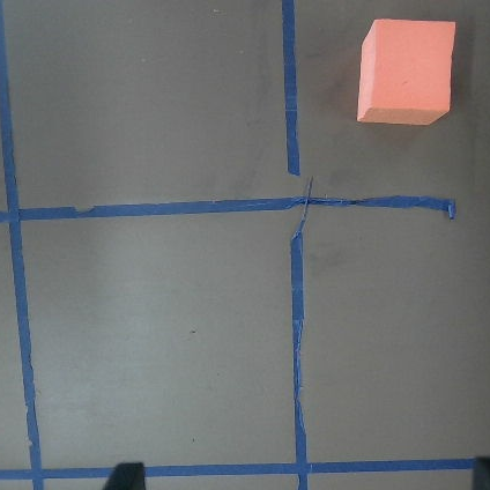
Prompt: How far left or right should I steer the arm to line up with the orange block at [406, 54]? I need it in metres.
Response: right: 0.087

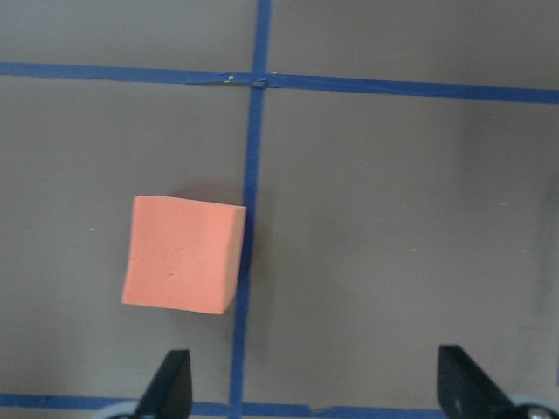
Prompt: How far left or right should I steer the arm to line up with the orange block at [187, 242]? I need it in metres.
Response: left: 0.066

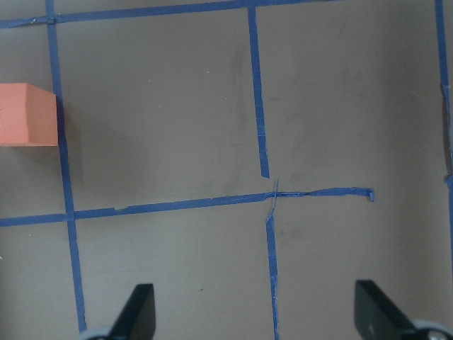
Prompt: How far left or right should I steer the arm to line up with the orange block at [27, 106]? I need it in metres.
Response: left: 0.222

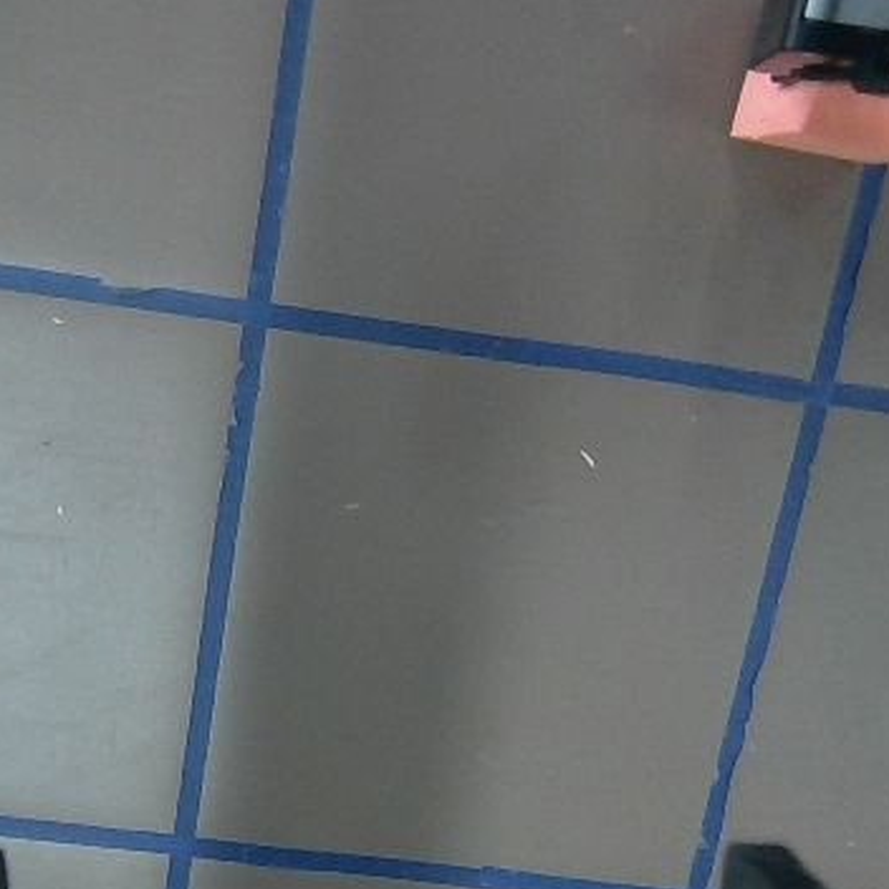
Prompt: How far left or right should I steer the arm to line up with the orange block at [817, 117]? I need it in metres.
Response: right: 0.174

